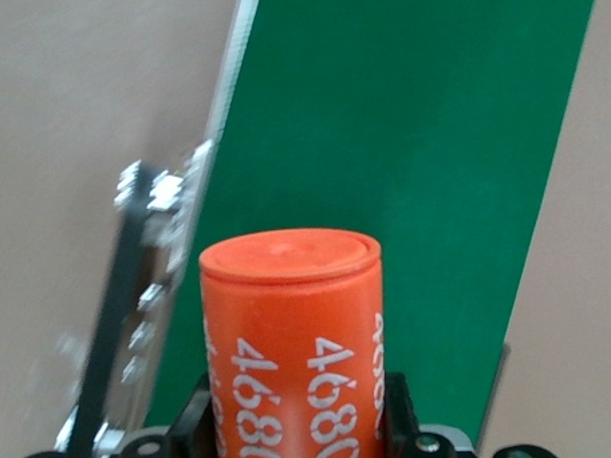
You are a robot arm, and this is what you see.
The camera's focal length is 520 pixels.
Where in the image do you see an orange cylinder, and how far from the camera (in meters)? -> x=292, y=366, 0.123 m
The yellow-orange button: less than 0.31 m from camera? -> not in frame
Could you work out the distance between the surface at x=537, y=89 and the surface at x=194, y=314, in meters? Number only. -> 0.174
